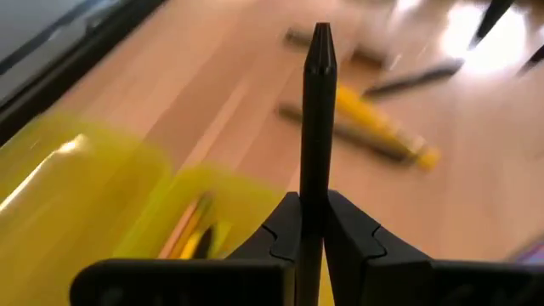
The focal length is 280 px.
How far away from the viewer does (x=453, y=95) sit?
12.73 inches

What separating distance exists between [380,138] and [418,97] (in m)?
0.084

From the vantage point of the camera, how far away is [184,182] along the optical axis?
0.782ft

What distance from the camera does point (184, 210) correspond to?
8.83 inches

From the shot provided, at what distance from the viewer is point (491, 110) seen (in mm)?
317

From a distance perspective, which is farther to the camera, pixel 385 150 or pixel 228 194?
pixel 385 150

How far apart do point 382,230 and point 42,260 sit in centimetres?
24.1

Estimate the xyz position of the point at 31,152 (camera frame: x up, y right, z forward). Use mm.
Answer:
(3, -211, 236)

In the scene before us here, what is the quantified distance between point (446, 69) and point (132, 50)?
38.2cm

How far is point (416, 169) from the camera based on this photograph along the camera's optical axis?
26.9 centimetres

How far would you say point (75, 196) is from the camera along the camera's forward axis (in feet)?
0.730

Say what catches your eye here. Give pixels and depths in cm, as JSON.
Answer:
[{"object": "supply box", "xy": [101, 195], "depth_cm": 22.5}]

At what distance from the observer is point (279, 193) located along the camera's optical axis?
0.243 metres

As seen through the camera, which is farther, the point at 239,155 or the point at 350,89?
the point at 350,89

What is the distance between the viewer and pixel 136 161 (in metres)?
0.244

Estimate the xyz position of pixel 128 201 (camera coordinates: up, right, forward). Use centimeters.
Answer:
(-3.7, -12.0, 22.5)

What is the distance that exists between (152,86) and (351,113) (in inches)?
8.36
